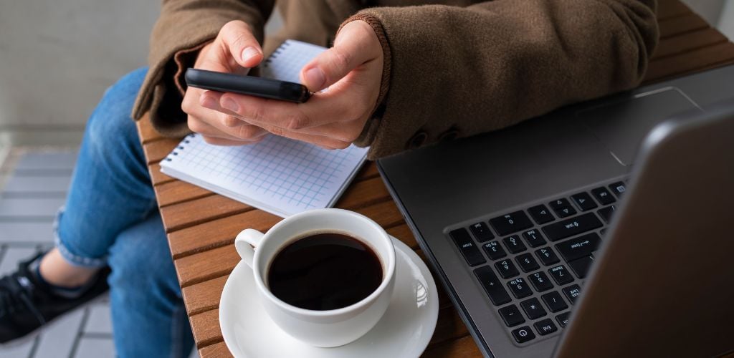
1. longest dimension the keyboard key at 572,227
0.044 m
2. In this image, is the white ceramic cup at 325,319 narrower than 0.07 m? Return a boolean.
false
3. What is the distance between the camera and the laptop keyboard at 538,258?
0.724 m
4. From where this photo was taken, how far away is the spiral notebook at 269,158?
0.854 m
